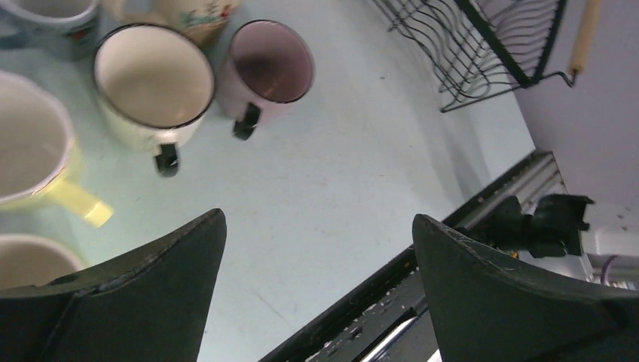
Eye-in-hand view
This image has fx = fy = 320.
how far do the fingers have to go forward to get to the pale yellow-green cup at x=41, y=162 About 0.110 m.
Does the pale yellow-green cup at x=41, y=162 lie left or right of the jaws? Left.
